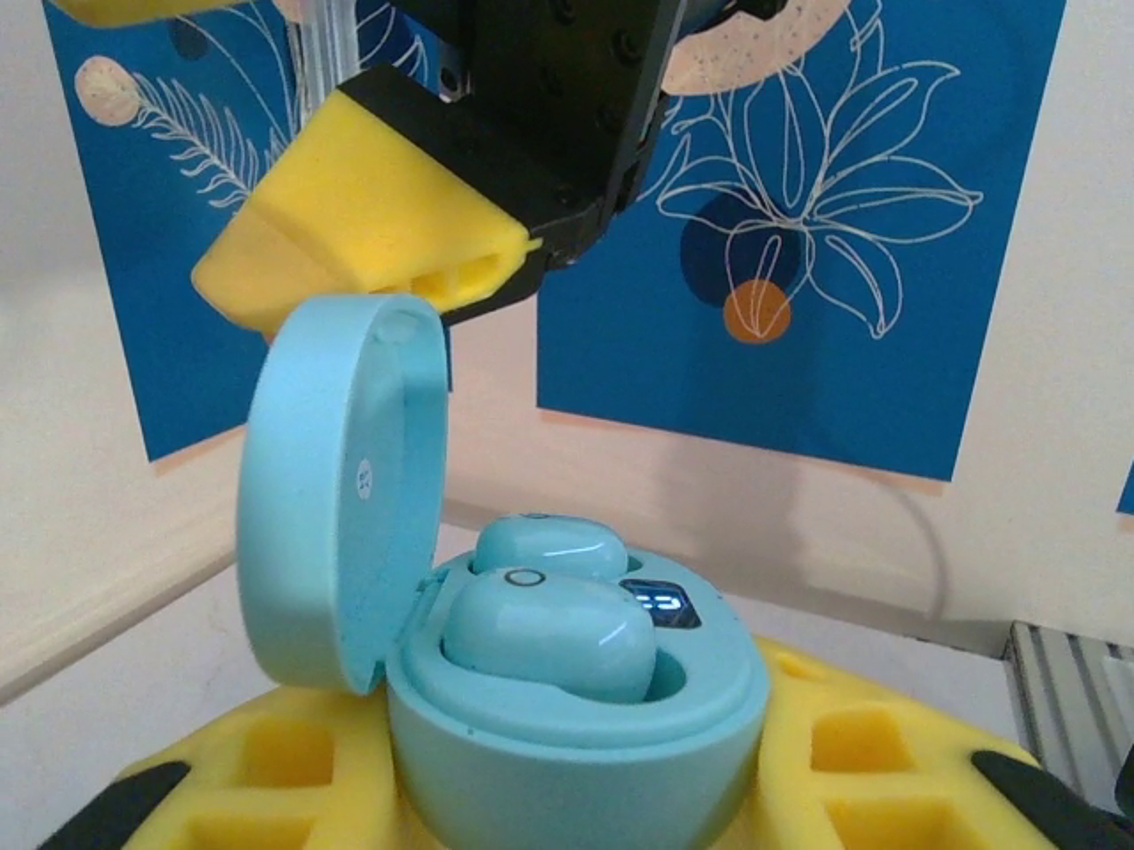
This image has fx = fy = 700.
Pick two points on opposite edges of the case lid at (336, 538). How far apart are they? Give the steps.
Real span ≈ 3.5 cm
Edge pixels: (326, 687), (354, 297)
Apparent span = sqrt((354 - 326)^2 + (687 - 297)^2) = 391 px
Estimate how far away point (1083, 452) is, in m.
0.571
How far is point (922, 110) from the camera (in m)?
0.543
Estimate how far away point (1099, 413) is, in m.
0.557
